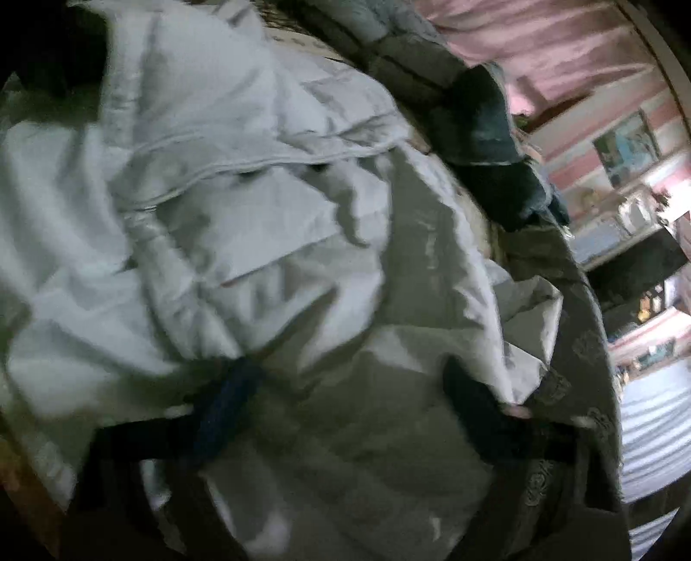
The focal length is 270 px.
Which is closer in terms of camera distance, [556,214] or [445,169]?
[445,169]

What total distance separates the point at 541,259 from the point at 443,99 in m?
0.643

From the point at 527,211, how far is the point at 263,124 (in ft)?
3.025

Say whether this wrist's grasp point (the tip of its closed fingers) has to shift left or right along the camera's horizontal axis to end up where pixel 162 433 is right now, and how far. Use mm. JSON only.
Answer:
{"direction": "left", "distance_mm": 49}

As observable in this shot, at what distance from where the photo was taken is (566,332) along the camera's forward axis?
15.19 inches

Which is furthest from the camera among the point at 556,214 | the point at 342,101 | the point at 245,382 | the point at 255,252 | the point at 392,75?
the point at 556,214

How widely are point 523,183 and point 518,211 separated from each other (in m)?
0.105

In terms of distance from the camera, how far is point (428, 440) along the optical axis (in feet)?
0.295

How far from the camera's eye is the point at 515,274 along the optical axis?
23.74 inches

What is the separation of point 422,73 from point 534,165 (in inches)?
20.89

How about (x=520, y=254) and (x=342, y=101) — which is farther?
(x=520, y=254)

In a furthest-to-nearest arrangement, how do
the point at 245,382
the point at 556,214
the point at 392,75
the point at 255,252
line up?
the point at 556,214, the point at 392,75, the point at 255,252, the point at 245,382

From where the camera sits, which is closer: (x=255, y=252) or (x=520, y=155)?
(x=255, y=252)

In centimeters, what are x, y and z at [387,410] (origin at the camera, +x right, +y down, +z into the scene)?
(1.8, 5.6, 10.5)

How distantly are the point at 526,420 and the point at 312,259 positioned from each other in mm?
135

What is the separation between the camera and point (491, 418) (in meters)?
0.064

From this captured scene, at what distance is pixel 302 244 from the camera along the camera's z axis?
0.519ft

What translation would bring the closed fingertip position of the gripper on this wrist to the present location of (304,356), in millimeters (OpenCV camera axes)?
(-20, -2, -8)

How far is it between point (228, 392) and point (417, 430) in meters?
0.076

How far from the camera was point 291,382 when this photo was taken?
0.117 metres

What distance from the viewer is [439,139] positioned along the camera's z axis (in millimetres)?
752

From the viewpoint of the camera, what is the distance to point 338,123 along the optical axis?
0.257 meters

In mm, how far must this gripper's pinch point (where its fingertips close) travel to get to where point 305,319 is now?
28

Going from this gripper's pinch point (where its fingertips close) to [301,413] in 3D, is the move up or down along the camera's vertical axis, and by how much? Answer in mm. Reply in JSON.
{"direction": "down", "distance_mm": 24}

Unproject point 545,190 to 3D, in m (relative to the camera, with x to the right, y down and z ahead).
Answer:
(0.744, -0.348, 0.730)

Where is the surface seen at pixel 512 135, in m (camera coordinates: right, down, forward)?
(0.590, -0.524, 0.686)

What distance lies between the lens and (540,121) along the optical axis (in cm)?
119.5
